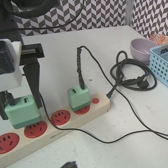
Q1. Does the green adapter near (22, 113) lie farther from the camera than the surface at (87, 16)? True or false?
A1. false

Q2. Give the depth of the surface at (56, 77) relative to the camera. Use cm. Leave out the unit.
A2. 49.4

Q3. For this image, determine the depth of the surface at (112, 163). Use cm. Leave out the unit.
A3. 29.4

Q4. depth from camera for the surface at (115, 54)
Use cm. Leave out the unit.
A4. 58.6

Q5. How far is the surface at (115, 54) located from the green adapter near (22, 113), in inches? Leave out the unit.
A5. 15.2

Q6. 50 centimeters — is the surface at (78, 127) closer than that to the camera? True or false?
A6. true

